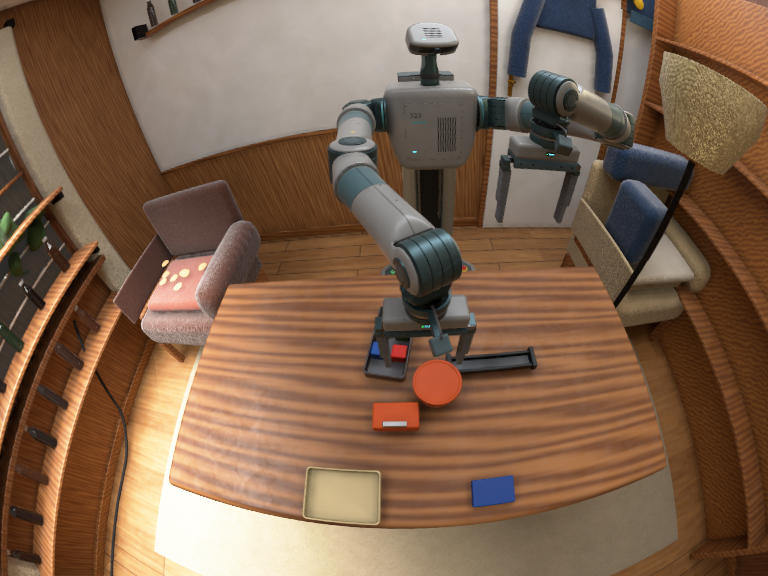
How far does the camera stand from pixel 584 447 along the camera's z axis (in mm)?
502

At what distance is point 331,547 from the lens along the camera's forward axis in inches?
38.08

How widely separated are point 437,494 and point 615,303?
1.164m

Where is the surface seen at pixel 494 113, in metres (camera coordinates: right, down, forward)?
(0.360, -0.569, 0.808)

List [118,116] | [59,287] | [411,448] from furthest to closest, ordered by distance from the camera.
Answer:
[118,116] > [59,287] > [411,448]

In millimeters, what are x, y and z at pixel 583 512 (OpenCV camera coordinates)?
(951, 1071, 900)

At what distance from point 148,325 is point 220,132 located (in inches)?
54.41

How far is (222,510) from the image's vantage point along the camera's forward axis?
1.067 meters

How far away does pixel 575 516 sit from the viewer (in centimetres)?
89.9

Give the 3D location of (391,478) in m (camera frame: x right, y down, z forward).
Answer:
(0.016, 0.396, 0.532)

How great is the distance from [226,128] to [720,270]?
319.2cm

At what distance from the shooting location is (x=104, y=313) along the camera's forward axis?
128.4 centimetres

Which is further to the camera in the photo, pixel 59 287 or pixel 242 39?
pixel 242 39

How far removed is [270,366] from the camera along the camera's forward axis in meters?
0.735

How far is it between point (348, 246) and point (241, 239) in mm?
983

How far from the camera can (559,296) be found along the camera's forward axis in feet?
2.577

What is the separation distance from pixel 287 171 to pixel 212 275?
43.08 inches

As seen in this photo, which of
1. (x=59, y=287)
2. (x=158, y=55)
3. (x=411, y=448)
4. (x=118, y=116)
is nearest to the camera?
(x=411, y=448)

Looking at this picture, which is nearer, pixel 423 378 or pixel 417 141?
pixel 423 378

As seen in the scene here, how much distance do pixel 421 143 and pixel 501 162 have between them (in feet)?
1.637

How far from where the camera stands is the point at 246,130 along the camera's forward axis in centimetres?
170.1

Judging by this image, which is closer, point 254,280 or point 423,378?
point 423,378

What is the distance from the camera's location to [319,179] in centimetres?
202.6
